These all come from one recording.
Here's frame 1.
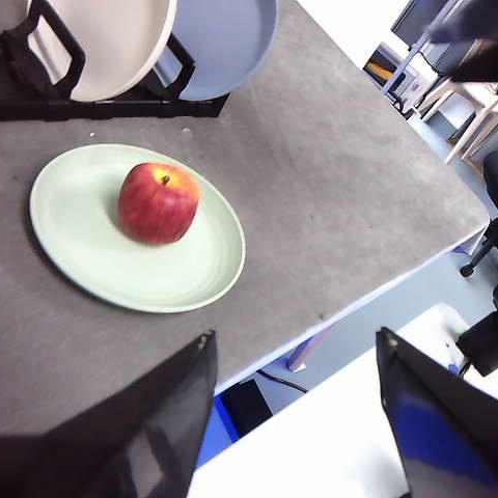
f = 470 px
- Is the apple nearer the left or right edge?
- Left.
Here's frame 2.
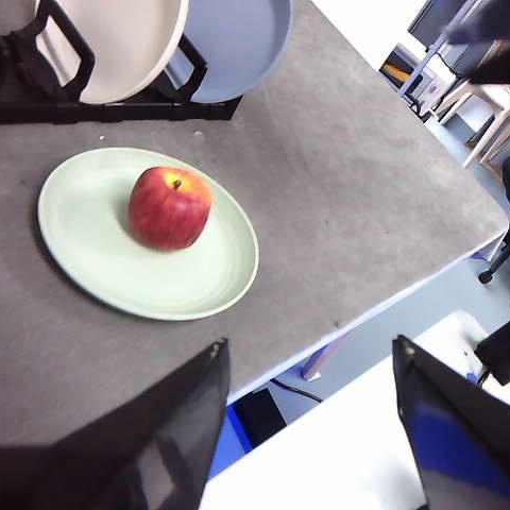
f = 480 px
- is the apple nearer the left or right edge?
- Left.
